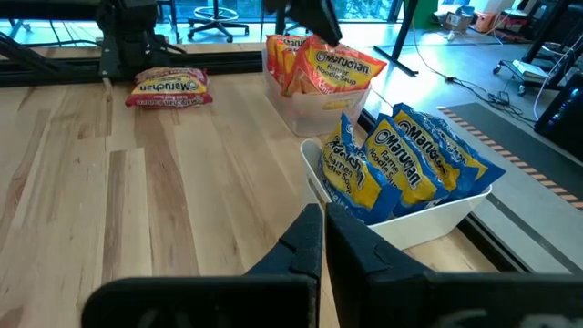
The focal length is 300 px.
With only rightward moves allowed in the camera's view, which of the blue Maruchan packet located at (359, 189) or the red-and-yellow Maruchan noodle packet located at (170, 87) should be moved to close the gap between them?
the red-and-yellow Maruchan noodle packet
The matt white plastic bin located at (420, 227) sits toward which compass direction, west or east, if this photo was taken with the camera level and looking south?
west
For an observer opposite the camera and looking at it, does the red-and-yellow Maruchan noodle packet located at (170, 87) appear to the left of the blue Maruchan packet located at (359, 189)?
no
